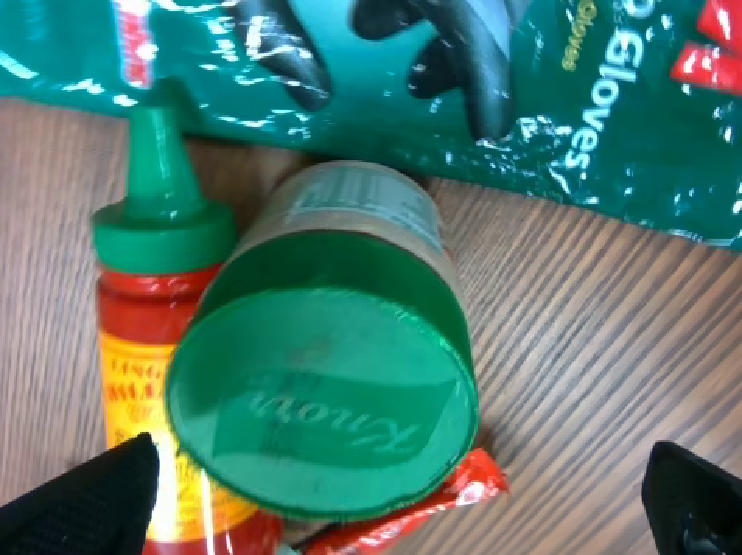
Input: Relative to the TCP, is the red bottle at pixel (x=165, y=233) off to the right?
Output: No
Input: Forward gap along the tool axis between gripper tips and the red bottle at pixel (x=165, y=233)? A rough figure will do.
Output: About 0.06 metres along the axis.
